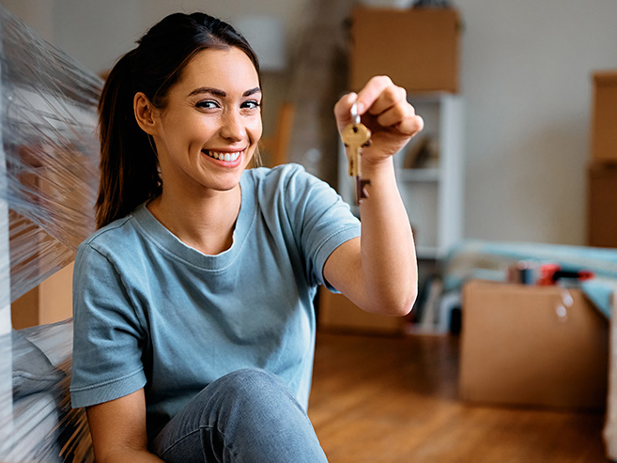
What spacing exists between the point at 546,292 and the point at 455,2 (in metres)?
2.20

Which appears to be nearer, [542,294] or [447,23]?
[542,294]

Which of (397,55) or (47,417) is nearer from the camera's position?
(47,417)

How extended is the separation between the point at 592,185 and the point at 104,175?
2.68 metres

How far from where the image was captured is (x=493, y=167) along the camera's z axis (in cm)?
387

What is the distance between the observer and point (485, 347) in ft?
7.18

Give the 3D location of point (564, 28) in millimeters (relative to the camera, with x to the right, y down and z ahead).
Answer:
(1303, -1031, 3671)

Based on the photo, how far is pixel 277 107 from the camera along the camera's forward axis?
4.32 meters

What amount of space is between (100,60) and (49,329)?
3332mm

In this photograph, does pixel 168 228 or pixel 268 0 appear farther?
pixel 268 0

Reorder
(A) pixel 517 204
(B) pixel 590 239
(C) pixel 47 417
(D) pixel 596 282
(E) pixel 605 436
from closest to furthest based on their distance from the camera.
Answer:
(C) pixel 47 417 → (E) pixel 605 436 → (D) pixel 596 282 → (B) pixel 590 239 → (A) pixel 517 204

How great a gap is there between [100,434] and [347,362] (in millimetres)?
1942

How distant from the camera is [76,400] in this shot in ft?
2.94

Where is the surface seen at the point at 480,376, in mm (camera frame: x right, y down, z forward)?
(524, 441, 2205)

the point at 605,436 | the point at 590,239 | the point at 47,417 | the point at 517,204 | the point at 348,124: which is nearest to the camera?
the point at 348,124

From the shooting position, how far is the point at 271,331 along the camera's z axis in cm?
100

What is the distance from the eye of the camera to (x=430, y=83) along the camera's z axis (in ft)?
11.2

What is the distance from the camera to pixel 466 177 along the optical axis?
3.93 metres

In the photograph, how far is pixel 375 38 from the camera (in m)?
3.46

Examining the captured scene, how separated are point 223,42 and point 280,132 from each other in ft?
8.74

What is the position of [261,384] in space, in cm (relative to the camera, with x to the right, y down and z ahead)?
(-5, 18, 83)

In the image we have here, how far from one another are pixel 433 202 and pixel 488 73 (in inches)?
29.2

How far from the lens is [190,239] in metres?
0.99
